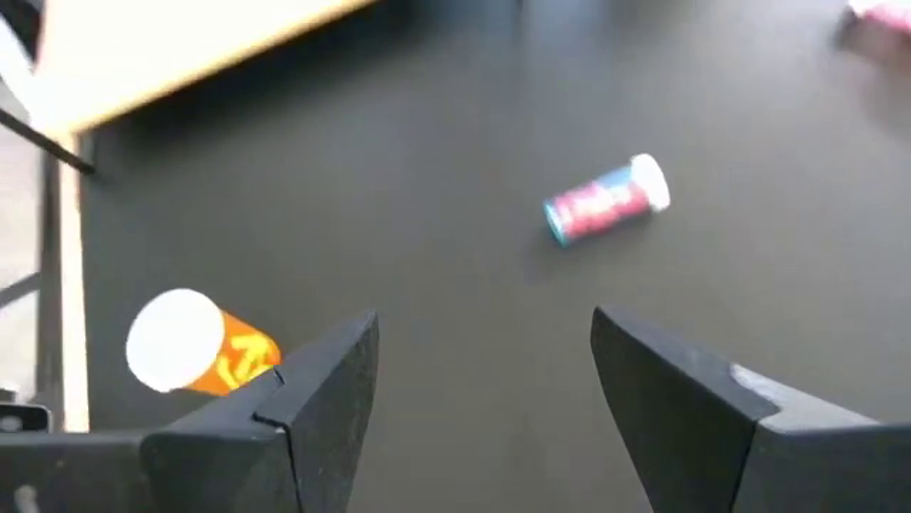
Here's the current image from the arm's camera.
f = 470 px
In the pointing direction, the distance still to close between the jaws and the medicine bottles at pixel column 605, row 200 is 15.3 cm.
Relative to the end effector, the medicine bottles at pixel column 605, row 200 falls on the right.
